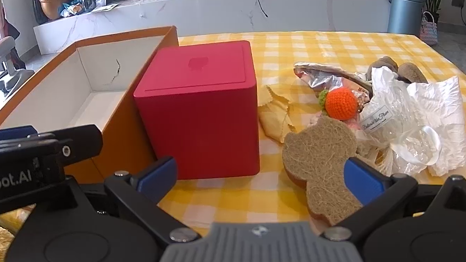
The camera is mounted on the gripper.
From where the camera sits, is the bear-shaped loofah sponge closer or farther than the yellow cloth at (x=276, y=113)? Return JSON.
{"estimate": "closer"}
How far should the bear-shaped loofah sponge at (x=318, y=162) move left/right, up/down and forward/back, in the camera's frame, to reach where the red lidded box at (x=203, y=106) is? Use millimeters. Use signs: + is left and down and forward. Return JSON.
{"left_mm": 107, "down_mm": -55, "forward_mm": -14}
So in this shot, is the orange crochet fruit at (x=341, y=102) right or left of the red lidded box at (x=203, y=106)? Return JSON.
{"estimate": "right"}
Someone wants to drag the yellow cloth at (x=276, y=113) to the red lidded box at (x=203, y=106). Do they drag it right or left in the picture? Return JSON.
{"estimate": "left"}
